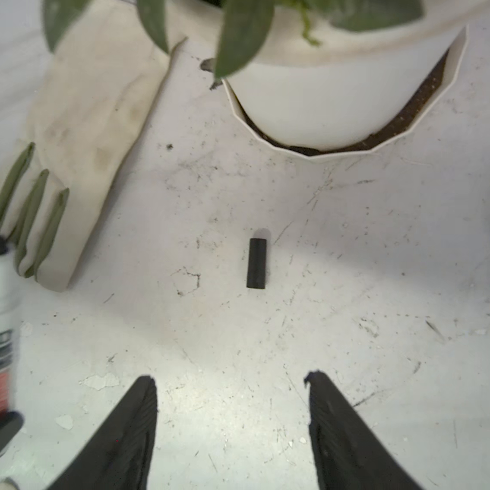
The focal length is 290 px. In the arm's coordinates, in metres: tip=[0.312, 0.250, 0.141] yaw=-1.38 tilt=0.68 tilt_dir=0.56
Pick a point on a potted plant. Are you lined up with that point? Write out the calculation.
Potted plant: pixel (330, 44)
Spot straight below the gripper: (272, 325)
Error right in the image ≈ 0.036 m
Error up in the image ≈ 0.094 m
Image right, in the arm's axes = (cos(yaw), sin(yaw)) = (cos(-1.38), sin(-1.38)) = (0.190, -0.982)
Image up, in the arm's axes = (-sin(yaw), cos(yaw)) = (0.982, 0.190)
Move = error right · image right + error up · image up = 0.036 · (0.190, -0.982) + 0.094 · (0.982, 0.190) = (0.099, -0.017) m
New position = tip + move = (0.312, 0.250) + (0.099, -0.017) = (0.411, 0.233) m
Distance to move = √(0.099² + (-0.017)²) = 0.100 m
Lined up (within 0.02 m)? 0.100 ≥ 0.02, so no
